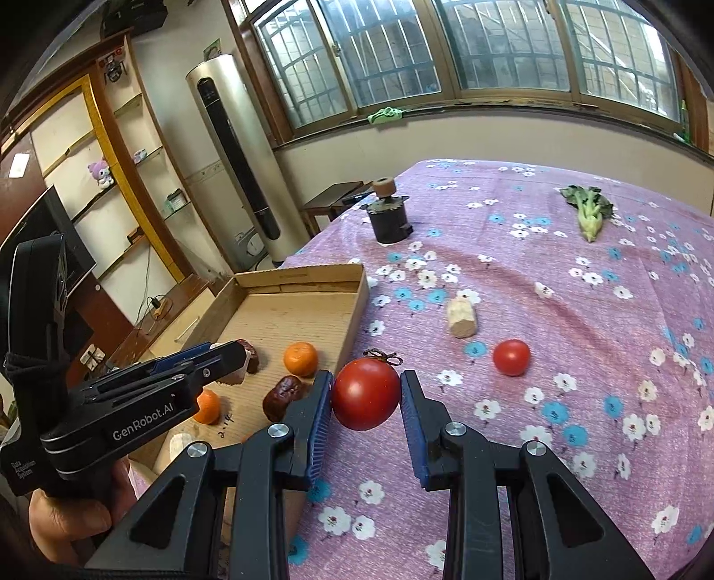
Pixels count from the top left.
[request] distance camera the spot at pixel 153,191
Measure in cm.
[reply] 137.8 cm
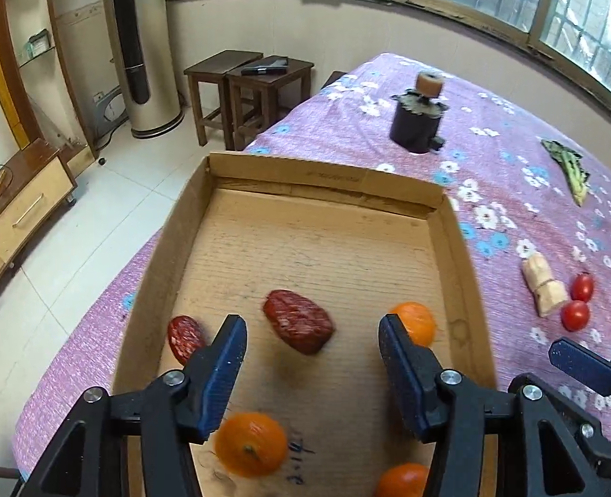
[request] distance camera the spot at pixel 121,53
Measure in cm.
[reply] 110.5 cm
